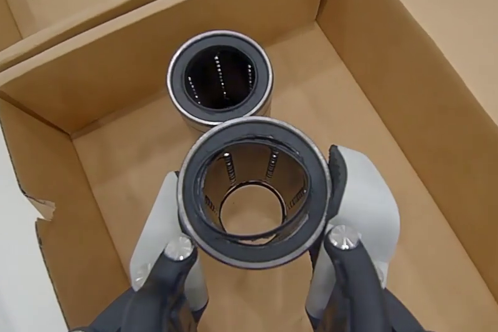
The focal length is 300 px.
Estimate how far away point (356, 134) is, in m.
0.211
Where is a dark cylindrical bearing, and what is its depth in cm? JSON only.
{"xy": [220, 74], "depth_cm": 16.1}
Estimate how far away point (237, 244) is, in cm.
10.1
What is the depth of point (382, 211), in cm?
9.6
